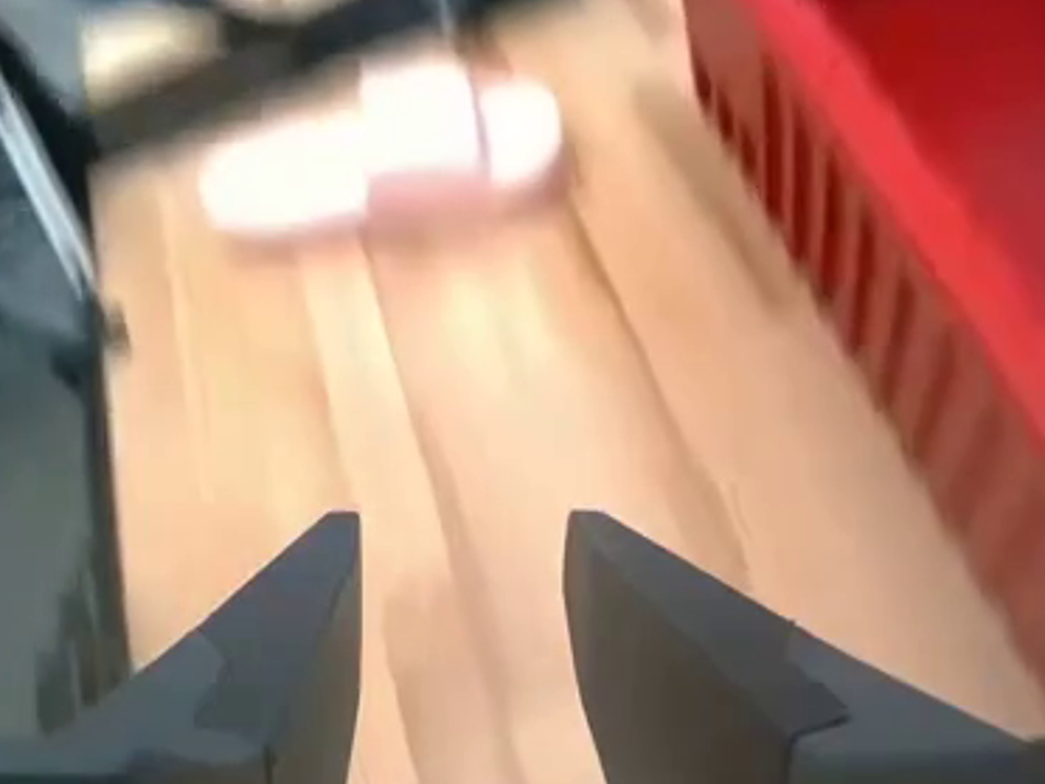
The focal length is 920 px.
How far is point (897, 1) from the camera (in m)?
0.558
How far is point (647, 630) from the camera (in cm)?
8.1
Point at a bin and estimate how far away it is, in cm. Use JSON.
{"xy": [1009, 299], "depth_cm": 24.1}
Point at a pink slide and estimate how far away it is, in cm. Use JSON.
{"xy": [442, 153], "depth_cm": 56.3}
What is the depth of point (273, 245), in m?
0.640
